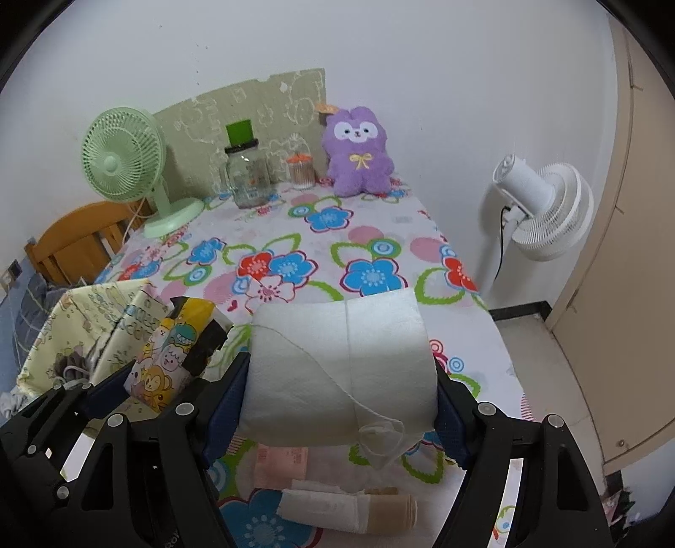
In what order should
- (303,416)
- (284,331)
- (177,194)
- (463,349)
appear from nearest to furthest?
(303,416)
(284,331)
(463,349)
(177,194)

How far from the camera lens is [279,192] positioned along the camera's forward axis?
55.6 cm

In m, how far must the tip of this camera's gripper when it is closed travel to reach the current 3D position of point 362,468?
0.106

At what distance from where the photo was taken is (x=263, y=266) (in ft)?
1.161

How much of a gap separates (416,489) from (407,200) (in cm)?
46.7

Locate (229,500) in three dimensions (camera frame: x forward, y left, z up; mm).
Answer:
(140, 83, -166)

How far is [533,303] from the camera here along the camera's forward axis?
1.026 metres

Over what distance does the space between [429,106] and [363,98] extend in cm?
16.6

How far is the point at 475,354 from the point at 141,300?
0.314 m

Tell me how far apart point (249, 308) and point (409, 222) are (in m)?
0.285

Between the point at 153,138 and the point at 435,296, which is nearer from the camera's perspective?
the point at 435,296

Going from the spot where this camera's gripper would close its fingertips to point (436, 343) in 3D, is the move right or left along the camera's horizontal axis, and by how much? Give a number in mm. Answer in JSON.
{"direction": "right", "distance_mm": 98}

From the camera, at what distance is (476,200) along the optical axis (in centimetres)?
66.3

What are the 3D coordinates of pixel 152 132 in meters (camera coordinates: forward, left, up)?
(0.323, 0.337, 0.287)

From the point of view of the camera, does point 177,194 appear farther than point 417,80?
Yes

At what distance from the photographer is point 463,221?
71.2 centimetres

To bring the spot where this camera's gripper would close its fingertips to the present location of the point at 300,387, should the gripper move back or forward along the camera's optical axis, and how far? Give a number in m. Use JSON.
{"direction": "back", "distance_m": 0.036}

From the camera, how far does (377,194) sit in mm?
496

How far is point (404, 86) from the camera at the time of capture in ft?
1.494

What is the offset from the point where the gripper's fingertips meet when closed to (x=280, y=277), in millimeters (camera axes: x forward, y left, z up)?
(203, 72, 51)

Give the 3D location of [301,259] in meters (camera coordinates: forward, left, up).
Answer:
(0.356, 0.047, 0.040)

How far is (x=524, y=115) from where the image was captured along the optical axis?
0.463m

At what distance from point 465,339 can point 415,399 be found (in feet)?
0.598

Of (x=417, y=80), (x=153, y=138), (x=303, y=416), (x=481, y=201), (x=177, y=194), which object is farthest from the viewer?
(x=481, y=201)

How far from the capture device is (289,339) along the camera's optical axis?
0.356 feet

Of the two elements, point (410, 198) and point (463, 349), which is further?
point (410, 198)

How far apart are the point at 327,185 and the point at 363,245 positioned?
0.861 ft
